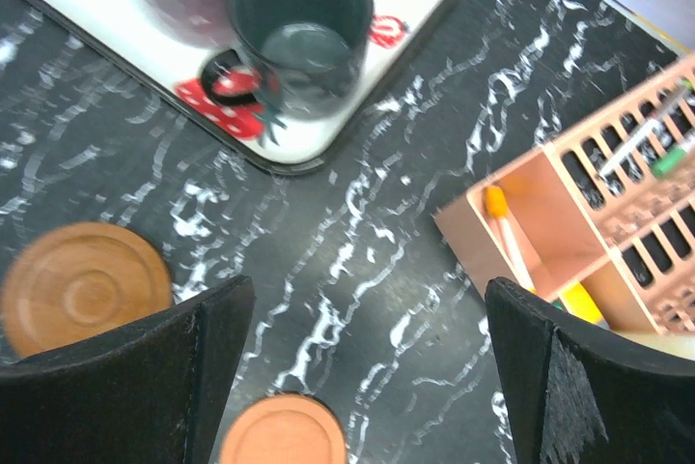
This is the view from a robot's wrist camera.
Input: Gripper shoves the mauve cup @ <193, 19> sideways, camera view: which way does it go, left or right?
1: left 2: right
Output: 1: left
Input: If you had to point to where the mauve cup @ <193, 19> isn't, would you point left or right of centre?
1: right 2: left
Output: 1: right
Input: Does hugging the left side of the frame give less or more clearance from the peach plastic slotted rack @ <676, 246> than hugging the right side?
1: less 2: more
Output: 2: more
